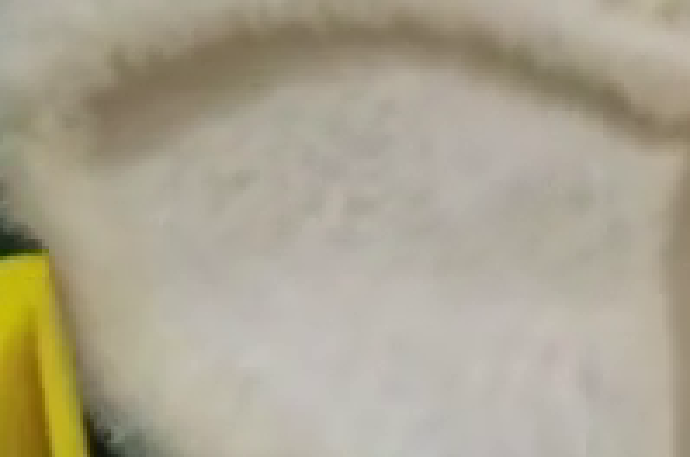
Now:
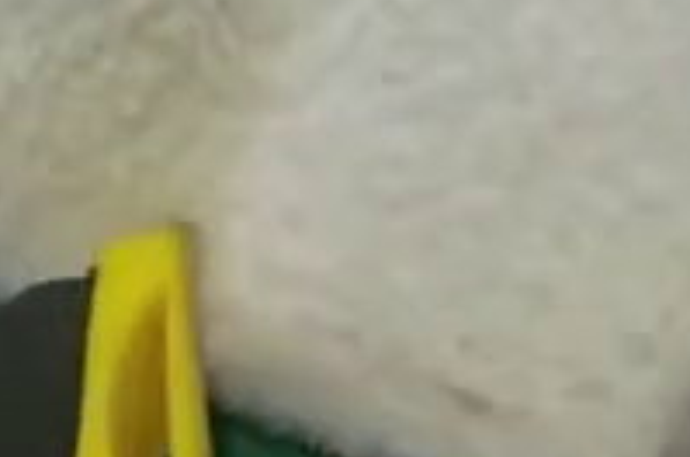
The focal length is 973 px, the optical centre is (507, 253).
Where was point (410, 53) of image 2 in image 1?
out of view
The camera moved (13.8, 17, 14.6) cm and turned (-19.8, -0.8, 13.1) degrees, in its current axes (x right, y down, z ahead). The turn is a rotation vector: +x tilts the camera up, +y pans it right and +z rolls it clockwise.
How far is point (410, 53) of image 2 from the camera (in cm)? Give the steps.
Same point in image 1: out of view, so can't triangulate
Depth by eye ≈ 15.8 cm
